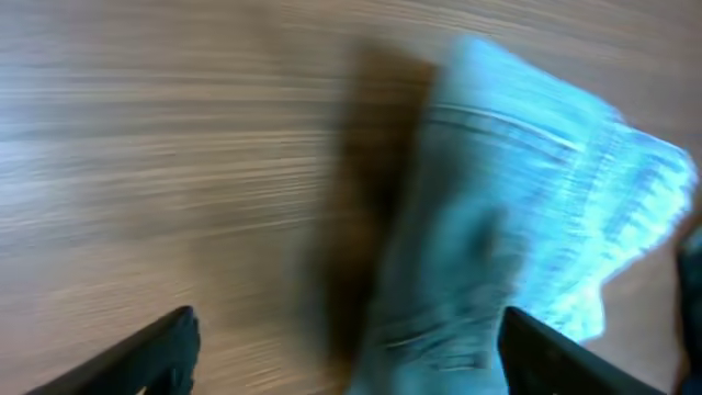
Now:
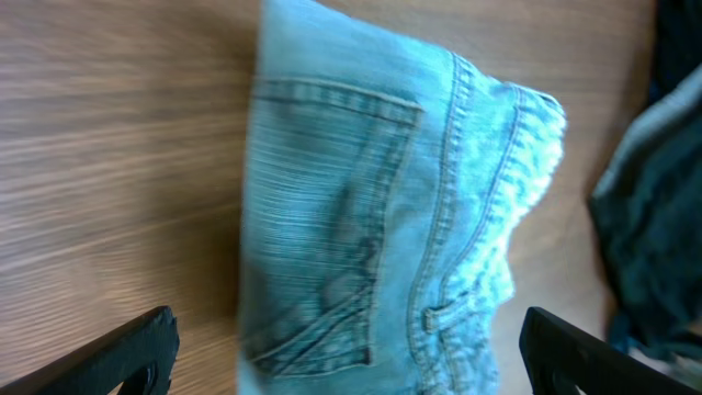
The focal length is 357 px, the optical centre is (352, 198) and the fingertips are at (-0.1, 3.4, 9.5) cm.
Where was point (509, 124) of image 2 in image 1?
[635, 169]
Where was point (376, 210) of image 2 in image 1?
[518, 231]
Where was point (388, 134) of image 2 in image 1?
[543, 166]
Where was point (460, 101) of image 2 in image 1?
[598, 144]
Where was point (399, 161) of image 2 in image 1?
[545, 192]
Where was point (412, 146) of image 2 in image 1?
[557, 179]
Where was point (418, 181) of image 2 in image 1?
[554, 211]
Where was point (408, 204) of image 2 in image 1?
[543, 230]
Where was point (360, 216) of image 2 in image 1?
[505, 235]
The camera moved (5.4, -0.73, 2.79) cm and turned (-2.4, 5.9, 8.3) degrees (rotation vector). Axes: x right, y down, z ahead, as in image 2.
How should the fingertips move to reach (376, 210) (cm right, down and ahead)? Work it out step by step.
Same point in image 1: (518, 231)
Lens distortion: small
Without the rotation = (518, 231) rotated by (2.4, -5.9, -8.3) degrees = (477, 194)
Parallax in x = 477 - 376 = 101 px
Pixels from centre = 477 - 352 = 125 px
Depth = (focal length * move right - pixels from centre * move ahead) / parallax = (357 * 5.4 - 125 * 2.79) / 101 = (1927.8 - 348.75) / 101 = 1579.05 / 101 = 15.6 cm
Right of the camera = (x - centre x) * depth / focal length = (376 - 352) * 15.6 / 357 = 1.0 cm
Down from the camera = (y - centre y) * depth / focal length = (210 - 198) * 15.6 / 357 = 0.5 cm
From the fingertips = (right, down, depth) - fingertips = (1.0, 0.5, 15.6) - (-0.1, 3.4, 9.5) = (1.1, -2.9, 6.1) cm
Would the fingertips close on that exact spot? no
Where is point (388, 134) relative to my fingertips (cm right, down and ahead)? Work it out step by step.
Same point in image 1: (543, 166)
Lens distortion: small
Without the rotation = (543, 166) rotated by (2.4, -5.9, -8.3) degrees = (492, 129)
Parallax in x = 492 - 388 = 104 px
Pixels from centre = 492 - 352 = 140 px
Depth = (focal length * move right - pixels from centre * move ahead) / parallax = (357 * 5.4 - 140 * 2.79) / 104 = (1927.8 - 390.6) / 104 = 1537.2 / 104 = 14.8 cm
Right of the camera = (x - centre x) * depth / focal length = (388 - 352) * 14.8 / 357 = 1.5 cm
Down from the camera = (y - centre y) * depth / focal length = (134 - 198) * 14.8 / 357 = -2.7 cm
From the fingertips = (right, down, depth) - fingertips = (1.5, -2.7, 14.8) - (-0.1, 3.4, 9.5) = (1.6, -6.1, 5.3) cm
Would the fingertips close on that exact spot? no
